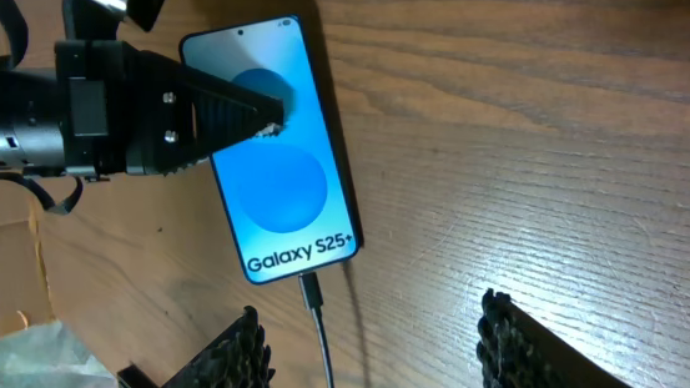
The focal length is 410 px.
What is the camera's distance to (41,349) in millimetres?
825

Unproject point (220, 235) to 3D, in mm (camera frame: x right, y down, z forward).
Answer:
(-114, 38, 375)

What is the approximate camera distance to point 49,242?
0.737 m

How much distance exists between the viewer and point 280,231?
25.5cm

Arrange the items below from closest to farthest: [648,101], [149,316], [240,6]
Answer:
[648,101] < [240,6] < [149,316]

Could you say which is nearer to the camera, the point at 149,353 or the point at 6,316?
the point at 149,353

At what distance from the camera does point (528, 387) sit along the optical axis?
2.45 inches

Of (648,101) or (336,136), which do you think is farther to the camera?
(336,136)

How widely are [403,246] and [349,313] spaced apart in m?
0.073

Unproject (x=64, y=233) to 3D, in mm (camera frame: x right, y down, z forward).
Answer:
(-456, 65, 670)

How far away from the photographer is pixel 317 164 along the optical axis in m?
0.253

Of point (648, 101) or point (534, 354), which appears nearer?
point (534, 354)

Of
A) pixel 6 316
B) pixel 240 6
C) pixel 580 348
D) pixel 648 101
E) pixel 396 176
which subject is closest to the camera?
pixel 648 101

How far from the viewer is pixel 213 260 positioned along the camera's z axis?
389 mm

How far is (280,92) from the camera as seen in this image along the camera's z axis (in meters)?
0.246

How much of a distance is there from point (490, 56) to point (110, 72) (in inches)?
7.28

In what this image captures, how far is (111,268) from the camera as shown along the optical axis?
565 millimetres

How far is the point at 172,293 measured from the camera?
459 mm

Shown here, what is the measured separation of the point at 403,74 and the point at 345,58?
0.143 ft

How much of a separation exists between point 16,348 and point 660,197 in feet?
3.391

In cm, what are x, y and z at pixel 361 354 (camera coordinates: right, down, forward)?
(1.2, 11.4, 28.6)

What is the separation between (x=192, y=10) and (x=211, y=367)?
344 millimetres

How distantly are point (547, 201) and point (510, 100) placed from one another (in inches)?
2.02
